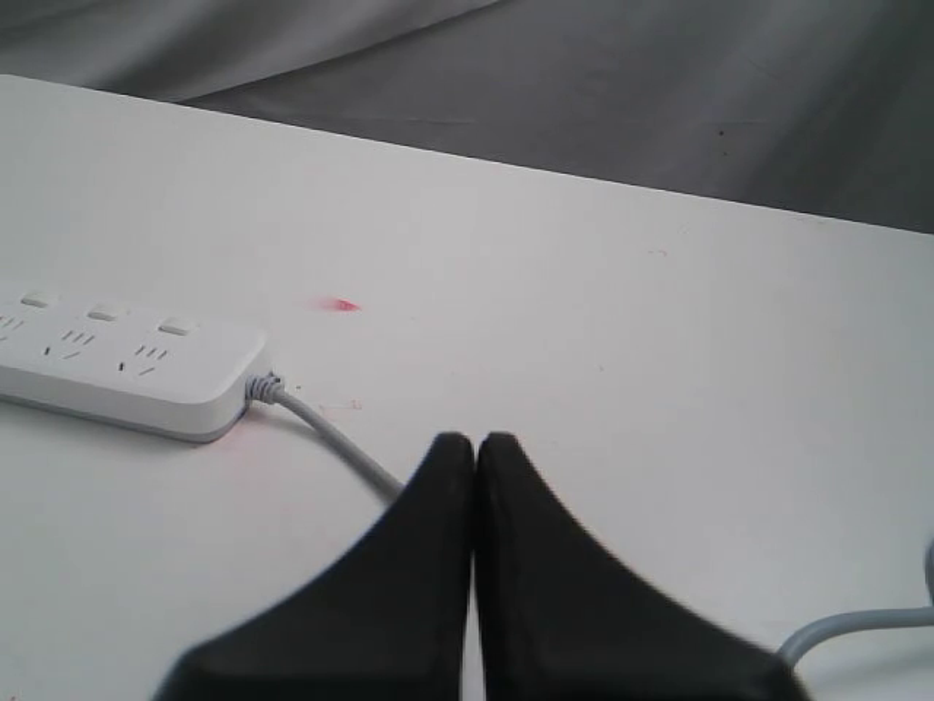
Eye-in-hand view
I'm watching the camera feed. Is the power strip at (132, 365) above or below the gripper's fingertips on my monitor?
In the frame, the power strip at (132, 365) is above the gripper's fingertips.
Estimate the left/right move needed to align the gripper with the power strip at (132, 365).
To line the gripper up with the power strip at (132, 365), it needs to move 16.7 centimeters to the left.
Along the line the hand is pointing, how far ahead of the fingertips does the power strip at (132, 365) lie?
Ignoring sideways offset, the power strip at (132, 365) is ahead of the fingertips along the approach axis by 23.5 centimeters.
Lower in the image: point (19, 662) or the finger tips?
In the image, point (19, 662) appears lower than the finger tips.
